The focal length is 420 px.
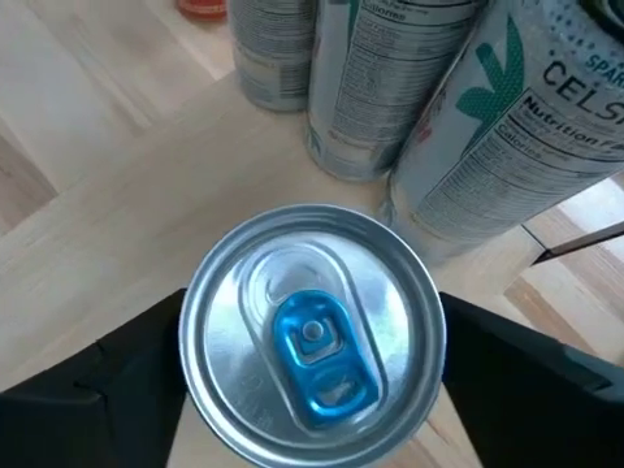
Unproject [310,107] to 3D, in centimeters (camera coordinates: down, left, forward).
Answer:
(-6.1, 0.1, 20.2)

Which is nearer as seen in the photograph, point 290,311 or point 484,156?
point 290,311

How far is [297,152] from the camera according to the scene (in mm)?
241

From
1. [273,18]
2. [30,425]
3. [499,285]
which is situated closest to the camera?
[30,425]

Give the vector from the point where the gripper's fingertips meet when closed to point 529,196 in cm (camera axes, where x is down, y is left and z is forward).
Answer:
(-3.0, -6.5, 2.7)

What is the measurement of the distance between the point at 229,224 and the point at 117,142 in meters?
0.118

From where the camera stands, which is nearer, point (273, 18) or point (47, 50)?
point (273, 18)

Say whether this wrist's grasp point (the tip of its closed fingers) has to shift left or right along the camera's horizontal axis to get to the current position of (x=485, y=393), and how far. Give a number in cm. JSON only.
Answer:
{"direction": "right", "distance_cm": 3.1}

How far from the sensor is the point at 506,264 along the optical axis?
23.3cm

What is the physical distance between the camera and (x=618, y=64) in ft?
0.274

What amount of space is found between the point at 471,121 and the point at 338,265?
6.4 cm

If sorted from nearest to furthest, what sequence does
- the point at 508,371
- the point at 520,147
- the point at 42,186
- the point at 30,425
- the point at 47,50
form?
the point at 30,425, the point at 508,371, the point at 520,147, the point at 42,186, the point at 47,50

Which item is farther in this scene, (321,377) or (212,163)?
(212,163)

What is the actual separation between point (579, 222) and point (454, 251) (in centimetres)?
13.7

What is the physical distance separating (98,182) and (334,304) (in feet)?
0.625

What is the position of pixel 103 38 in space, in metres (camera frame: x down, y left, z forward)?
(-0.146, 0.156, 0.301)

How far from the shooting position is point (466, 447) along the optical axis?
0.245 metres

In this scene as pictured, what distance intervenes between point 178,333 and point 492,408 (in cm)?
6.2

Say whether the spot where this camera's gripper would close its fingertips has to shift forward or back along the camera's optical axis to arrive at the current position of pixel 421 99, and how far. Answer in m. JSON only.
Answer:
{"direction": "forward", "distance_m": 0.052}

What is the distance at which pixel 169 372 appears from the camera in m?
0.080

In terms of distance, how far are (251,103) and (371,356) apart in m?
0.195

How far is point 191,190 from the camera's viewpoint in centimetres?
23.0

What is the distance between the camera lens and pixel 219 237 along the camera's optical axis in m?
0.224

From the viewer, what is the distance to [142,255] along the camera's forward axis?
0.714ft

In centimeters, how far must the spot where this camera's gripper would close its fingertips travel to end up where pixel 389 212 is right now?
11.6

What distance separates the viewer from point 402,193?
18.9 centimetres

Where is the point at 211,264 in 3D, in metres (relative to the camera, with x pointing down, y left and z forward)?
(0.006, 0.021, 0.088)
